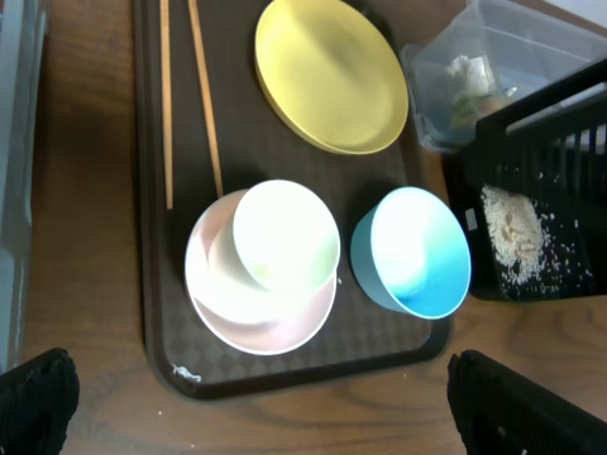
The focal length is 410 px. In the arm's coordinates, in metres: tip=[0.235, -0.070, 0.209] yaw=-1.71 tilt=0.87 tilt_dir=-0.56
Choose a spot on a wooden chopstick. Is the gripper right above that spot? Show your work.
Wooden chopstick: at (213, 152)
Where the gripper would land: (120, 364)
Error right in the picture: about 0.056 m
Error up in the picture: about 0.172 m
Picture right, in the arm's axes = (cos(yaw), sin(yaw)) = (cos(-1.71), sin(-1.71)) = (-0.139, -0.990)
Picture up, in the arm's axes = (-sin(yaw), cos(yaw)) = (0.990, -0.139)
Move = error right * picture right + error up * picture up = 0.056 * (-0.139, -0.990) + 0.172 * (0.990, -0.139) = (0.162, -0.079) m
Target = tip + move = (0.235, -0.070) + (0.162, -0.079) = (0.397, -0.149) m
Length of the move = sqrt(0.162^2 + (-0.079)^2) = 0.180 m
Lined up (within 0.02 m)? 0.180 >= 0.02, so no
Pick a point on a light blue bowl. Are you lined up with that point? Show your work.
Light blue bowl: at (410, 252)
Where the gripper would land: (120, 364)
Error right in the picture: about 0.265 m
Error up in the picture: about 0.109 m
Picture right, in the arm's axes = (cos(yaw), sin(yaw)) = (cos(-1.71), sin(-1.71)) = (-0.139, -0.990)
Picture up, in the arm's axes = (-sin(yaw), cos(yaw)) = (0.990, -0.139)
Move = error right * picture right + error up * picture up = 0.265 * (-0.139, -0.990) + 0.109 * (0.990, -0.139) = (0.071, -0.278) m
Target = tip + move = (0.235, -0.070) + (0.071, -0.278) = (0.306, -0.348) m
Length of the move = sqrt(0.071^2 + (-0.278)^2) = 0.287 m
Lined up (within 0.02 m)? 0.287 >= 0.02, so no
